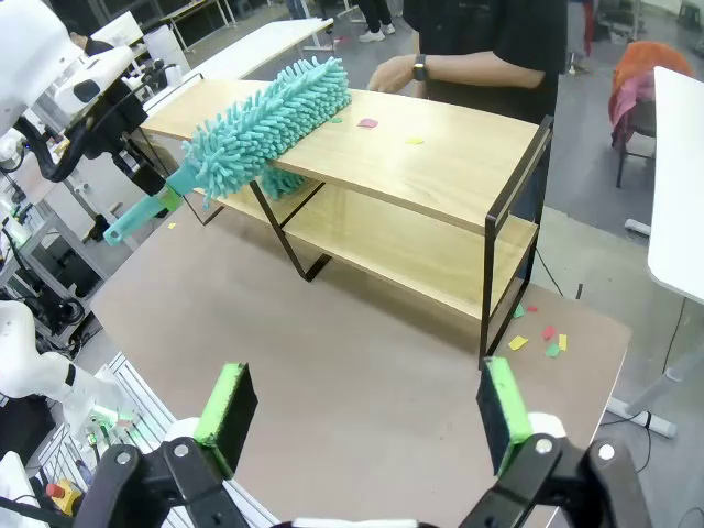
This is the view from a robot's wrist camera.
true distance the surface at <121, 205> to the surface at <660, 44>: 3.89 m.
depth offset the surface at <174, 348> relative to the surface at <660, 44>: -0.57 m.
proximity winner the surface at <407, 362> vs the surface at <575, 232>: The surface at <407, 362>.
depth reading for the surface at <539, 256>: 1.70 m.
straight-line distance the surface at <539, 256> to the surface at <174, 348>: 1.56 m.
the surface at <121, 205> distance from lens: 2.87 m.
